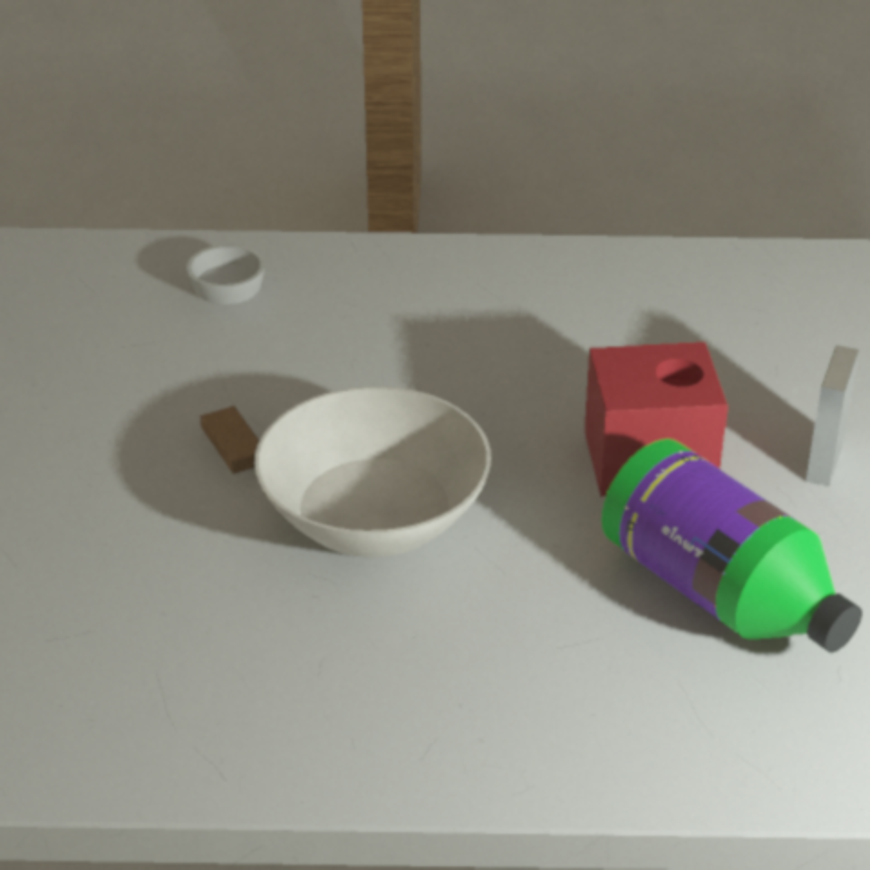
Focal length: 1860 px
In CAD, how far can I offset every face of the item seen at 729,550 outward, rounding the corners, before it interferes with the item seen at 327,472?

7.2cm

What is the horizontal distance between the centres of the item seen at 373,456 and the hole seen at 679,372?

19.1cm

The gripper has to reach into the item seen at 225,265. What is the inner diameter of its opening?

4.8cm

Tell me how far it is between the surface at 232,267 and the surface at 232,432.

20.2cm

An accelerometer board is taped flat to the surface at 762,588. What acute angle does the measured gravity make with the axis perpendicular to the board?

63 degrees

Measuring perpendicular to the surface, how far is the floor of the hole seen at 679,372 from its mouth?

1.5cm

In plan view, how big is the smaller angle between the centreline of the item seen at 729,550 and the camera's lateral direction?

50 degrees

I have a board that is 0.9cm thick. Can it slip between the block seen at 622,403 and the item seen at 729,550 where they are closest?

yes

